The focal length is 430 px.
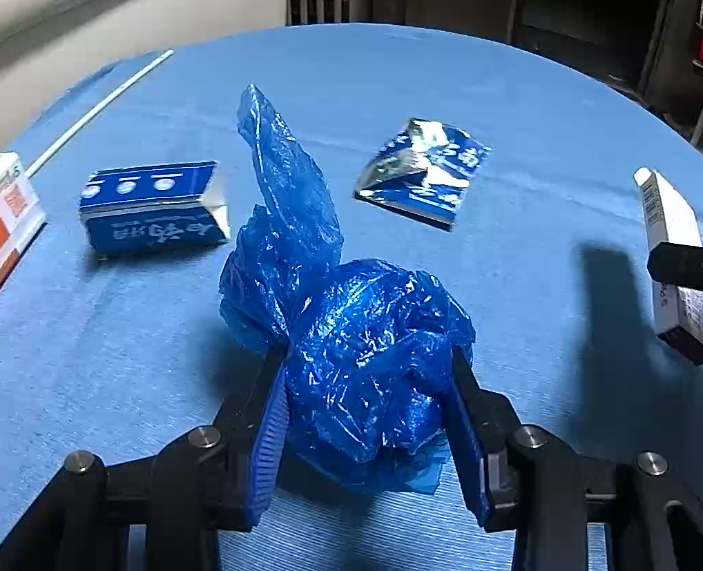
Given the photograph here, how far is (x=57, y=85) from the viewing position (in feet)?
1.475

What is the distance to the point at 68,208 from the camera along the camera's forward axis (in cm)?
29.5

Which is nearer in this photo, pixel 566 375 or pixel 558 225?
pixel 566 375

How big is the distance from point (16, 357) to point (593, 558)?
1.051 feet

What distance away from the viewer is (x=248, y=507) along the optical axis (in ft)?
0.217

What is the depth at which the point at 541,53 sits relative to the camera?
2364 mm

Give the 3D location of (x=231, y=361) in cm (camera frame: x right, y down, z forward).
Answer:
(-6.1, 3.9, 20.8)

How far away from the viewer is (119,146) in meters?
0.360

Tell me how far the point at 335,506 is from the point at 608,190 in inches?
12.55

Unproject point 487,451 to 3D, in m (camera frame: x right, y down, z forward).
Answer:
(0.026, 0.032, 0.074)

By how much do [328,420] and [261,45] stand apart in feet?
2.026

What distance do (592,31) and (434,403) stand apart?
383.3 centimetres

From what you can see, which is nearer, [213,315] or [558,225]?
[213,315]

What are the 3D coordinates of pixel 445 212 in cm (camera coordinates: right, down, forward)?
(6.3, -4.9, 27.7)

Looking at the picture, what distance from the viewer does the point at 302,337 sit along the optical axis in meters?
0.113

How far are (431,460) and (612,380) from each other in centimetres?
14.3

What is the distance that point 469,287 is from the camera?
0.787 feet

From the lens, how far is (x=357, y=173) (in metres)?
0.317

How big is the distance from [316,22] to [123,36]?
1.660m

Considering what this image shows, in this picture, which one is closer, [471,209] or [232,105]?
[471,209]

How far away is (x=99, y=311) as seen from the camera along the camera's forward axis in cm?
22.5

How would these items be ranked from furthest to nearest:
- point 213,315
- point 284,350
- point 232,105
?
point 232,105 > point 213,315 > point 284,350

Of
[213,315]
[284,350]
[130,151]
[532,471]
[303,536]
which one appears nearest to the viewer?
[532,471]
